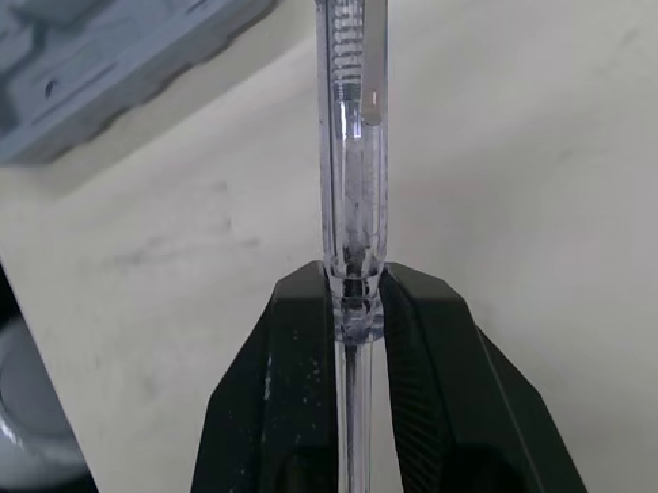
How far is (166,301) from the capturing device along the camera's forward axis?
168 millimetres

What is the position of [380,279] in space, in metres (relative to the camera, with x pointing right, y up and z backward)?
(0.009, -0.006, -0.096)

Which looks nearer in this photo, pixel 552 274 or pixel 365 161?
pixel 365 161

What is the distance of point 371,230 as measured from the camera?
9.2cm

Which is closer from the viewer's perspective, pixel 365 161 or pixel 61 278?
pixel 365 161

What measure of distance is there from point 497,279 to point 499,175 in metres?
0.027

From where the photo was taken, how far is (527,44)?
0.138 m

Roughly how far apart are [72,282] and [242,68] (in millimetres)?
92

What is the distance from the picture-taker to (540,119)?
0.449 feet

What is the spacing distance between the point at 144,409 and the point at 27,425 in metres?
0.124

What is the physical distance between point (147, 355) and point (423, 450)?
125 mm

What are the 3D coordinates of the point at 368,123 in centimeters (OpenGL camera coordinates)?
(0.6, 2.0, -8.7)

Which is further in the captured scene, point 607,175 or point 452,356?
point 607,175

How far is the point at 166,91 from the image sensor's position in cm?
16.3

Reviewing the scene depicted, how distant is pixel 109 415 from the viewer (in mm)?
174

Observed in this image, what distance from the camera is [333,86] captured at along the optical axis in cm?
8.6

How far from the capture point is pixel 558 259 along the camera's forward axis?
13.5 cm
